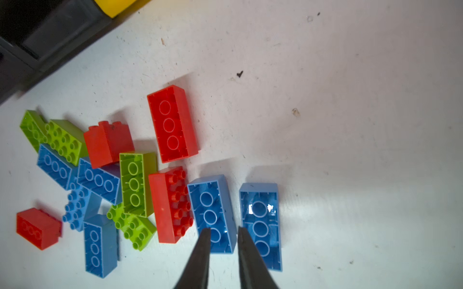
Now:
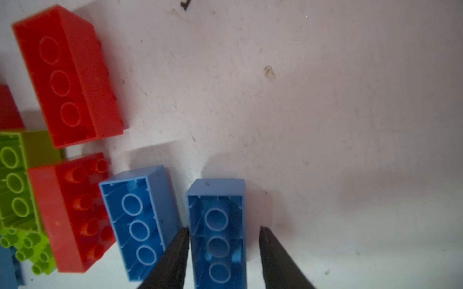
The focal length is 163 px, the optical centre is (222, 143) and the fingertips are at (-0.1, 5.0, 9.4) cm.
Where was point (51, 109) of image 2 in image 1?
[162, 140]
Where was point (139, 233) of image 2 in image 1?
[209, 218]
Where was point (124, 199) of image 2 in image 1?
[201, 195]
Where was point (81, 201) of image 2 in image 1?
[176, 196]
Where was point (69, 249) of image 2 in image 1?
[167, 227]
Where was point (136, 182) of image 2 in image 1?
[210, 184]
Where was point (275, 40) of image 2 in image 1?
[299, 92]
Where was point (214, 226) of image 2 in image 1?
[258, 214]
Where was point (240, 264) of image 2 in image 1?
[276, 244]
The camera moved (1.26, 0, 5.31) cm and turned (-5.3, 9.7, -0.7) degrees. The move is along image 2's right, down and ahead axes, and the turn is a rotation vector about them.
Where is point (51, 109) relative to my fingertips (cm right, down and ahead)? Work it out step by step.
Match in image 1: (162, 140)
Lens distortion: small
With the camera's turn undone = (162, 140) rotated by (5.3, -9.7, 0.7) degrees = (128, 123)
Disparity in x = 128 - 51 = 77 px
Pixels from centre = 128 - 222 = -94 px
Depth = (focal length * move right - pixels from centre * move ahead) / disparity = (163 * 1.26 - (-94) * 5.31) / 77 = (205.38 - (-499.14)) / 77 = 704.52 / 77 = 9.1 cm
Right of the camera = (x - centre x) * depth / focal length = (51 - 222) * 9.1 / 163 = -9.5 cm
Down from the camera = (y - centre y) * depth / focal length = (109 - 143) * 9.1 / 163 = -1.9 cm
From the fingertips = (right, down, depth) - fingertips = (-9.5, -1.9, 9.1) - (-0.1, 5.0, 9.4) = (-9.4, -6.9, -0.3) cm
Between the fingers? no
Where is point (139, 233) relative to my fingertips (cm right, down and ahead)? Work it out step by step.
Match in image 1: (209, 218)
Lens distortion: small
With the camera's turn undone = (209, 218) rotated by (5.3, -9.7, 0.7) degrees = (181, 202)
Disparity in x = 181 - 139 = 42 px
Pixels from centre = 181 - 222 = -41 px
Depth = (focal length * move right - pixels from centre * move ahead) / disparity = (163 * 1.26 - (-41) * 5.31) / 42 = (205.38 - (-217.71)) / 42 = 423.09 / 42 = 10.1 cm
Right of the camera ~ -5.2 cm
Down from the camera ~ 5.2 cm
From the fingertips = (right, down, depth) - fingertips = (-5.2, 5.2, 10.1) - (-0.1, 5.0, 9.4) = (-5.1, 0.2, 0.7) cm
Between the fingers? no
